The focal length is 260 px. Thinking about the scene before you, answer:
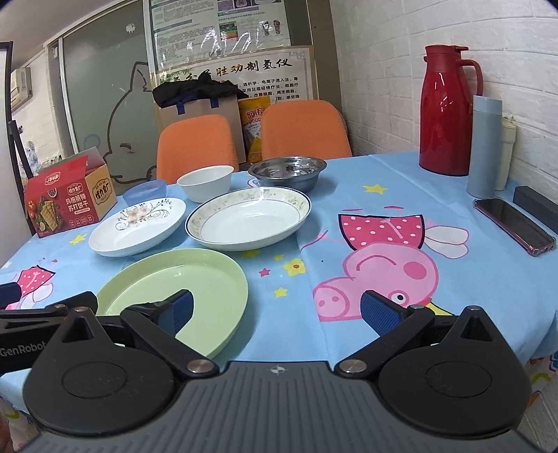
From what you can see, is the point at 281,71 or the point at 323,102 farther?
the point at 281,71

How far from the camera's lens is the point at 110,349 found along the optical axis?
0.174 ft

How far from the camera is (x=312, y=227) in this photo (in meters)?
0.357

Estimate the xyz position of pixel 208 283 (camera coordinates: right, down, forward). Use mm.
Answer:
(-78, 62, 274)

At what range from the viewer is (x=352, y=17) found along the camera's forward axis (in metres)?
0.907

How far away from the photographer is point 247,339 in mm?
204

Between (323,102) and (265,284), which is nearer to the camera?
(265,284)

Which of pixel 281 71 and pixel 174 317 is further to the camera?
pixel 281 71

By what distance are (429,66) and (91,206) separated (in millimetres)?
818

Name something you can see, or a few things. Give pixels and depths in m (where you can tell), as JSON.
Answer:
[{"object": "blue bowl", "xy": [146, 191]}, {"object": "dark case", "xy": [537, 205]}, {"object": "white floral plate", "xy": [137, 226], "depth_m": 0.430}, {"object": "steel bowl", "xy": [287, 170]}, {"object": "white bowl", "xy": [205, 183]}, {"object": "phone", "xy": [514, 224]}]

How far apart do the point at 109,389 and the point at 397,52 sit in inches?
40.05

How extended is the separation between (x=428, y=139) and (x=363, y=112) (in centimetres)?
73.2

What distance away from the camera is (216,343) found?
0.199 metres

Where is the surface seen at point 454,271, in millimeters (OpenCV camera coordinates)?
(191, 49, 234)

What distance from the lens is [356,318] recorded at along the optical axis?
20.4 centimetres

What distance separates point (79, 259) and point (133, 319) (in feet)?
1.331

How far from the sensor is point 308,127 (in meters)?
1.038

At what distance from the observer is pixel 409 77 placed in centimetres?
67.4
